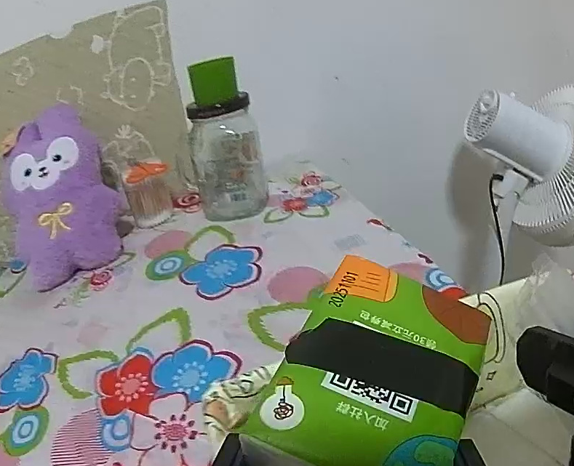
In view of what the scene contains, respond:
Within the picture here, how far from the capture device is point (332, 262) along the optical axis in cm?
42.1

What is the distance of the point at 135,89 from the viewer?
0.565 meters

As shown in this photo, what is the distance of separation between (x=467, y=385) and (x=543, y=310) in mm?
39

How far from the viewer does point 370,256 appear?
16.56 inches

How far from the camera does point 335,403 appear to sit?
9.8 cm

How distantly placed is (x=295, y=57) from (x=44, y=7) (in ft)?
1.183

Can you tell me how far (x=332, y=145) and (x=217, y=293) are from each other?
1.235 feet

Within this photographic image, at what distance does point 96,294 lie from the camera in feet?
1.459

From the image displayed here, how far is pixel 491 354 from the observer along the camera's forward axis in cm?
20.4

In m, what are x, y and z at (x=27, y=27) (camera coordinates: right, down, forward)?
(-0.342, -0.287, 0.472)

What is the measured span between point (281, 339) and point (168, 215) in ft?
0.983

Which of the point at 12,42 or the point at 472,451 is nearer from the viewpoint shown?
the point at 472,451

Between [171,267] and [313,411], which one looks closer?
[313,411]

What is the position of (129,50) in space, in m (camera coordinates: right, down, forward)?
(-0.212, -0.251, 0.540)

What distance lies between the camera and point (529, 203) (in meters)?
0.650

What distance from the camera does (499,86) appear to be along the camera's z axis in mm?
746

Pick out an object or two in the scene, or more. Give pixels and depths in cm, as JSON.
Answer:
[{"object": "small orange-capped jar", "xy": [148, 192], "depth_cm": 54.5}, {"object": "green tissue pack", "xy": [378, 389], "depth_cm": 10.2}, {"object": "floral tablecloth", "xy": [49, 389], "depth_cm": 32.9}, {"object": "white standing fan", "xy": [567, 162], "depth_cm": 58.8}, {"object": "green lid", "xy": [214, 82], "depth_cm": 46.8}, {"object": "purple plush toy", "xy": [61, 200], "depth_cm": 46.7}]

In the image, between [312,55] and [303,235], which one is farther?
[312,55]
